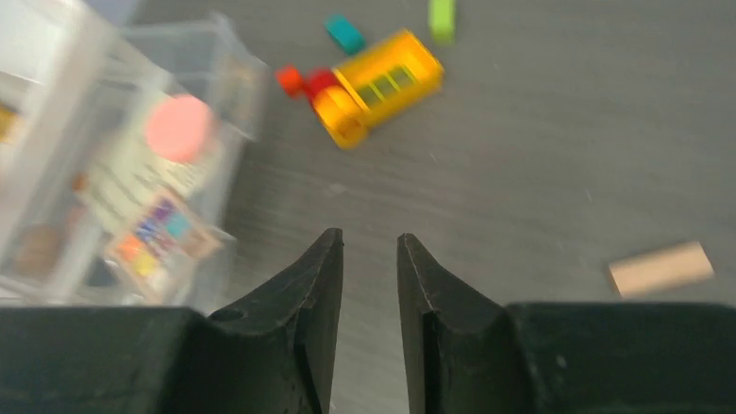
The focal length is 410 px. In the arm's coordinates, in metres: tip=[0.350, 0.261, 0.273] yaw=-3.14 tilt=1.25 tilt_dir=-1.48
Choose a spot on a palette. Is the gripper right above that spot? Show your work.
Palette: at (157, 251)
Spot straight below the gripper: (441, 307)
Gap right in the picture: about -0.195 m
Gap up in the picture: about 0.032 m
Picture right, in the arm's axes = (cos(yaw), sin(yaw)) = (cos(-3.14), sin(-3.14)) = (-1.000, -0.002)
Picture up, in the arm's axes = (-sin(yaw), cos(yaw)) = (0.002, -1.000)
Move = gap right * picture right + gap up * picture up = -0.195 * (-1.000, -0.002) + 0.032 * (0.002, -1.000) = (0.195, -0.032) m
Target = tip + move = (0.350, 0.261) + (0.195, -0.032) = (0.545, 0.229) m
Length of the move = sqrt(0.195^2 + (-0.032)^2) = 0.198 m
Lined up (within 0.02 m)? 0.198 >= 0.02, so no
